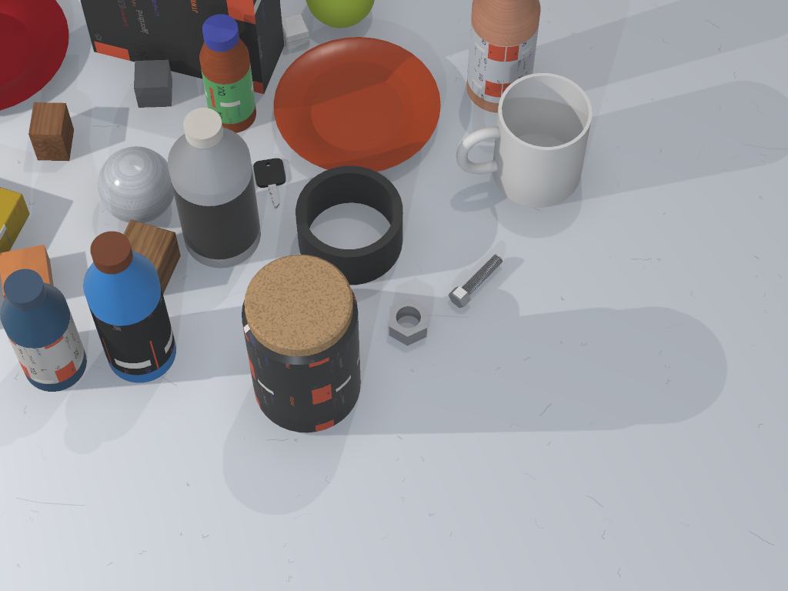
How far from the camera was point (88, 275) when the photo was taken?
1236mm

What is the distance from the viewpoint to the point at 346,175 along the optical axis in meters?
1.38

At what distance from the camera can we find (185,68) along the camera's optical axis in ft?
4.86

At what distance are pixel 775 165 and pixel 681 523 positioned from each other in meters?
0.36

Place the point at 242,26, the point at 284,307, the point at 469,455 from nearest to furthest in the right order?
the point at 284,307 < the point at 469,455 < the point at 242,26

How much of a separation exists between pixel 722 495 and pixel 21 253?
618 mm

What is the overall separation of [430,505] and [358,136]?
1.174 feet

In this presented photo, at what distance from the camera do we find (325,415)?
4.225ft

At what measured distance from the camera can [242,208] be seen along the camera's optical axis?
4.348 feet

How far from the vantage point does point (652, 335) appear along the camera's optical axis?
1359 mm

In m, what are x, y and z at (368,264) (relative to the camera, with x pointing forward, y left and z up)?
(1.357, 0.021, 0.026)

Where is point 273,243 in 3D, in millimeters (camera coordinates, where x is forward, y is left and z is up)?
(1402, 105, 45)

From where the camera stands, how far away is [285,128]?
1.44 metres

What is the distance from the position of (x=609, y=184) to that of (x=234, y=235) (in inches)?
13.36

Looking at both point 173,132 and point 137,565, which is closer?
point 137,565

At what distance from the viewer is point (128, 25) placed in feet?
4.75

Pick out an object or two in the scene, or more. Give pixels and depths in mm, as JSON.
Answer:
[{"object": "block", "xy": [295, 31], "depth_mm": 1485}]

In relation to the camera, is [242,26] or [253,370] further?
[242,26]
